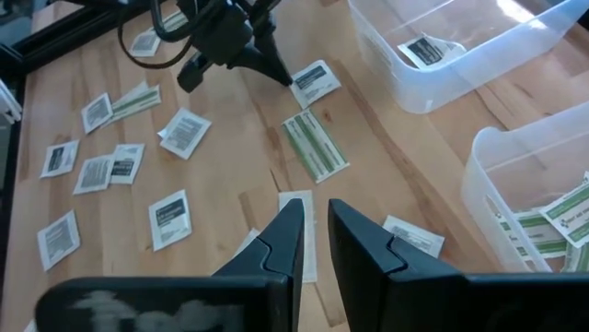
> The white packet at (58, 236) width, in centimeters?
roughly 5.5 cm
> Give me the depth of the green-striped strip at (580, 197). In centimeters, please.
It's 23.4 cm away.
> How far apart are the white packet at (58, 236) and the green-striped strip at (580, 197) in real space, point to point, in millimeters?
Around 542 mm.
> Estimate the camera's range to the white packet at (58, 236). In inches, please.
Approximately 14.6 in.
